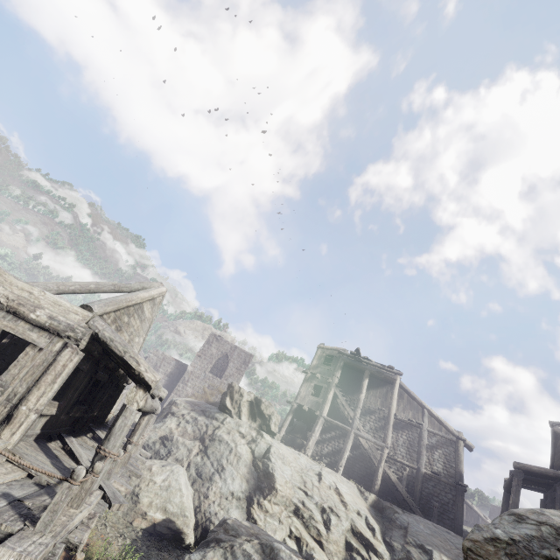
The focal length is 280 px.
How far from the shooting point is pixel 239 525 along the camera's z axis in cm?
874

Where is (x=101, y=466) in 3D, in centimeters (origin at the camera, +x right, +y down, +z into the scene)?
(-341, 356, 534)

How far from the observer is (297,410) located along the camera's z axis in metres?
22.7

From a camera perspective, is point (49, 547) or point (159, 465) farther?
point (159, 465)

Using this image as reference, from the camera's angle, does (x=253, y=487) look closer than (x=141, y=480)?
No

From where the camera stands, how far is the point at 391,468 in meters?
20.2

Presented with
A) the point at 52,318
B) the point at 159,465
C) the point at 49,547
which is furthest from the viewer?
the point at 159,465

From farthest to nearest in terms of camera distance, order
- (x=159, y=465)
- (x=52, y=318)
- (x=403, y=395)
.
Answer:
(x=403, y=395)
(x=159, y=465)
(x=52, y=318)

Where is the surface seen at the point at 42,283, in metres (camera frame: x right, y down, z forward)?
(-8.21, 0.11, 9.67)

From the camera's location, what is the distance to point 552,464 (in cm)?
1841

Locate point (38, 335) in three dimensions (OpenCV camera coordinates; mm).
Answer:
(-5897, 1354, 6824)

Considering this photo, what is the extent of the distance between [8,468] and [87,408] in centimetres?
509

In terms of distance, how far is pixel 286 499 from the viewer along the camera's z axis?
1365 cm

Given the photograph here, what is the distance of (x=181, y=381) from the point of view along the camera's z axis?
1219 inches

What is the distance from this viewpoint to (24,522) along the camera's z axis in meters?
4.00

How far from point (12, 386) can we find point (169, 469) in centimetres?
968

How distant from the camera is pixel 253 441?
16.0 m

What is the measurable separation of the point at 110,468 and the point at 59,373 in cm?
306

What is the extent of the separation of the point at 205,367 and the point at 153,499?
20.3m

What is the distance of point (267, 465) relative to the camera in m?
14.4

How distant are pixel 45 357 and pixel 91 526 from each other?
3.77 meters

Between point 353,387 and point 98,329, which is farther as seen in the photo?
point 353,387

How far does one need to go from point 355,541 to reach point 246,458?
635 centimetres
